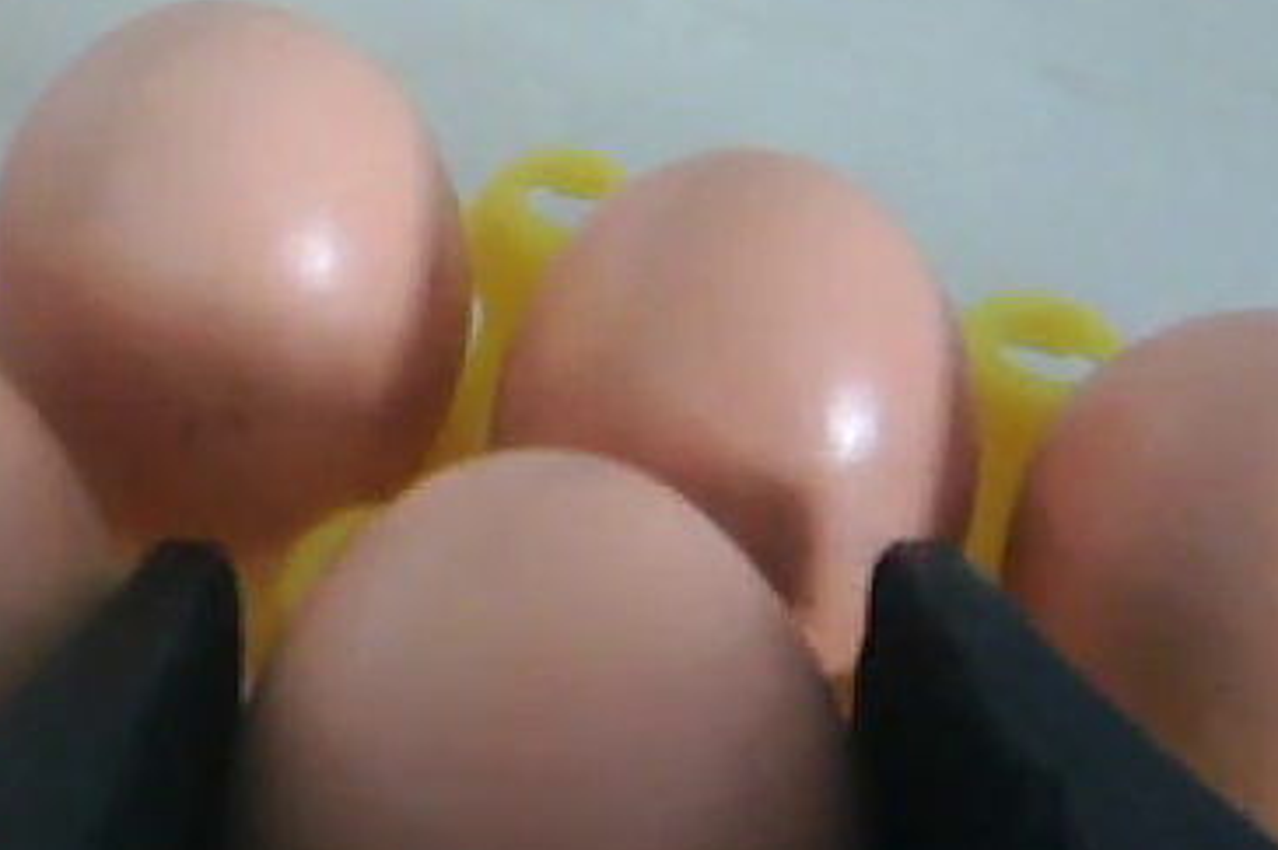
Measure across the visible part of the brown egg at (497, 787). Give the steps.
Real span: about 3.5 cm
Edges: (243, 787), (849, 787)
Apparent span = 849 - 243 = 606 px
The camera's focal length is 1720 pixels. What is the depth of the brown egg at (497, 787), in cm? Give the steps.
Distance = focal length * real span / apparent span = 1720 * 3.5 / 606 = 9.9 cm
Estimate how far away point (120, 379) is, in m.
0.134
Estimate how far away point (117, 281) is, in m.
0.135
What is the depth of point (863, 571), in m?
0.133
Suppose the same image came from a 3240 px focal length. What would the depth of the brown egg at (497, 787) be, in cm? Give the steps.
Distance = focal length * real span / apparent span = 3240 * 3.5 / 606 = 18.7 cm
